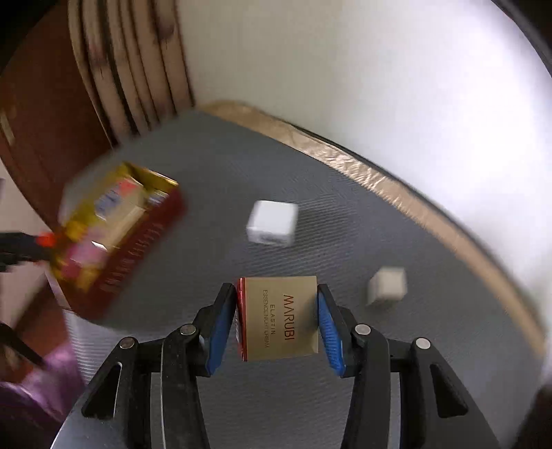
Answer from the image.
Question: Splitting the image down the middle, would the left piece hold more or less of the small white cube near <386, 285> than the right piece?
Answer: less

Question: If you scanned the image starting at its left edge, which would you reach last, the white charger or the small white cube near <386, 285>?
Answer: the small white cube

